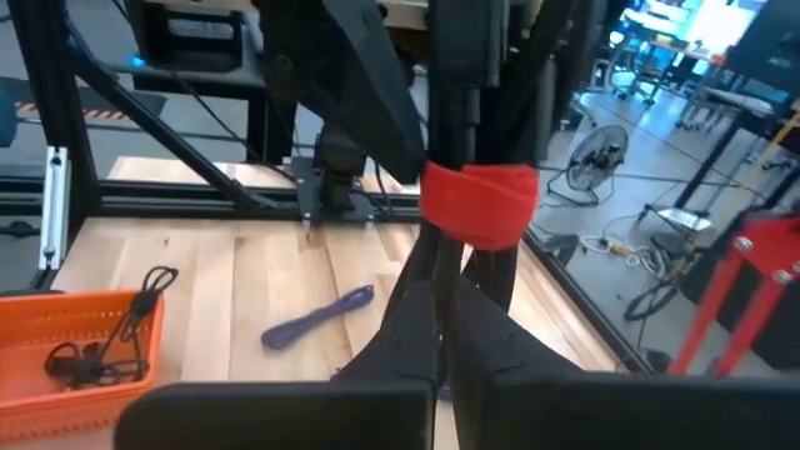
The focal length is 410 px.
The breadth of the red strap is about 2.9cm.
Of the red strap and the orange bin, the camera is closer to the red strap.
